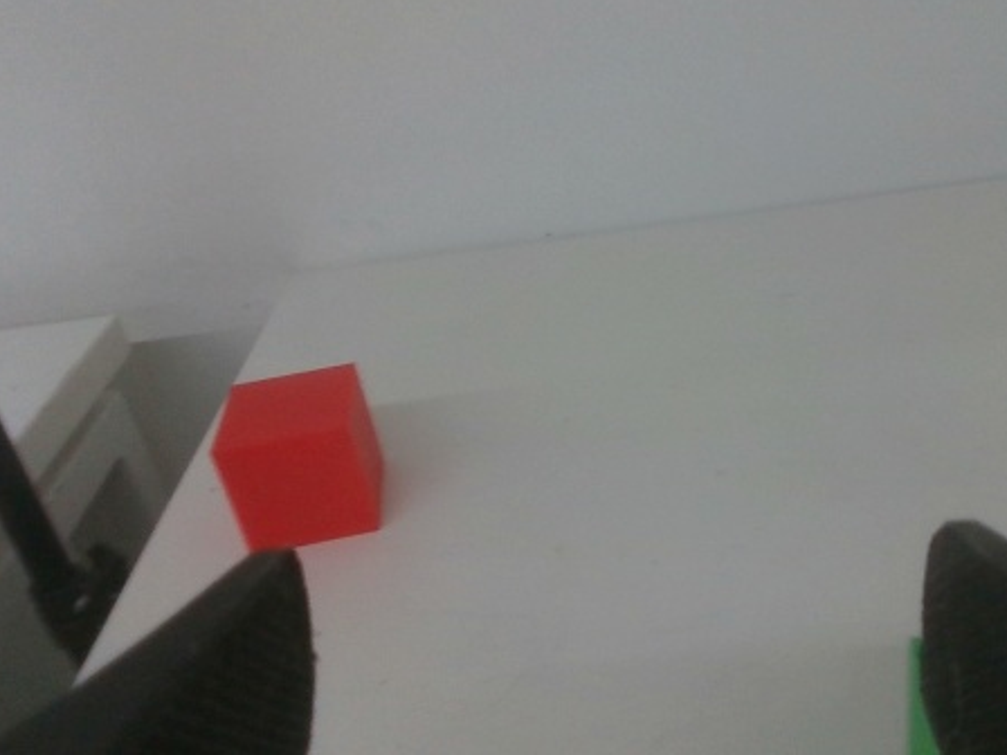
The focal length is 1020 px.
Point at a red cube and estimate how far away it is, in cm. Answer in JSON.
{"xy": [302, 457], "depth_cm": 39.9}
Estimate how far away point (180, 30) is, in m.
0.60
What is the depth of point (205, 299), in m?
0.69
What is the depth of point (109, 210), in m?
0.66
